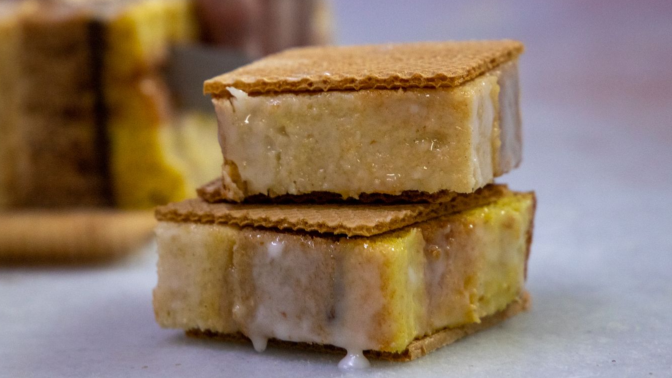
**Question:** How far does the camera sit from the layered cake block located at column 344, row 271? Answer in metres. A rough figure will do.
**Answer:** Approximately 0.36 m.

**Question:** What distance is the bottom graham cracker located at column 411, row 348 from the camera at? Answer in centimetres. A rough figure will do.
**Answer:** Depth: 37 cm.

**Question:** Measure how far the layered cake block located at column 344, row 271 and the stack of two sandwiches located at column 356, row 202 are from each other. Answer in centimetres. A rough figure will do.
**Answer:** Best guess: 2 cm.

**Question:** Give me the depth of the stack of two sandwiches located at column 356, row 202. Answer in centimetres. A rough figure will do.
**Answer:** It's roughly 38 cm from the lens.

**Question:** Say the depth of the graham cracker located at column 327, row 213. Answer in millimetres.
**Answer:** That's 370 mm.

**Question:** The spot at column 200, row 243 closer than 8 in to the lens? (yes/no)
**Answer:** No

